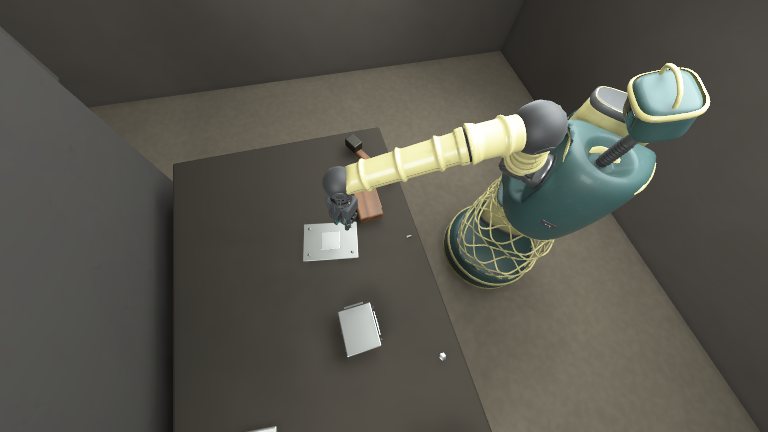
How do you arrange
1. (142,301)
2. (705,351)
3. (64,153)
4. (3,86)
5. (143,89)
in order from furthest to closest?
(143,89) → (705,351) → (142,301) → (64,153) → (3,86)

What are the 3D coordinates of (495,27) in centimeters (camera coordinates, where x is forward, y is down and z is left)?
(267.5, -180.8, -107.0)

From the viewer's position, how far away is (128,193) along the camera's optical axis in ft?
3.542

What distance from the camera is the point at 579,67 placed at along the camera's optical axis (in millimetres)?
2171

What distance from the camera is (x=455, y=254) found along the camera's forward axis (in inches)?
70.03

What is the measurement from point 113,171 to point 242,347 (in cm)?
80.4

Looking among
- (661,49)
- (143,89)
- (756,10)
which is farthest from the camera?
(143,89)

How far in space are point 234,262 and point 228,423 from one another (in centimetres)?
51.9

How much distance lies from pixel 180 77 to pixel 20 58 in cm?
172.0

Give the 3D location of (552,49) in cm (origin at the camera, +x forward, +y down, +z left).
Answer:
(235.7, -140.8, -142.5)

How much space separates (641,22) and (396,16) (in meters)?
1.664

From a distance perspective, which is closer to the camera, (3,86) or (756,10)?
(3,86)

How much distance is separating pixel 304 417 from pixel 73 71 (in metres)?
2.800

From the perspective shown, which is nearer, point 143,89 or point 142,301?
point 142,301

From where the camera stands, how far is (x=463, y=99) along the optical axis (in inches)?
102.40

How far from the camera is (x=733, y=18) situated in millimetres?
1375

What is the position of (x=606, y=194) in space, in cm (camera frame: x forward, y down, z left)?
(91.2, -7.0, -72.8)

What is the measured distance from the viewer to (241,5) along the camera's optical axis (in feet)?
6.331

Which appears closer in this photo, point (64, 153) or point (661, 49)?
point (64, 153)

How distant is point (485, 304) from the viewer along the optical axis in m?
1.827

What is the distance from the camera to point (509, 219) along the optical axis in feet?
4.274

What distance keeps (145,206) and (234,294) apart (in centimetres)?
56.8

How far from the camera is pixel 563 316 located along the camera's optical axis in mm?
1834
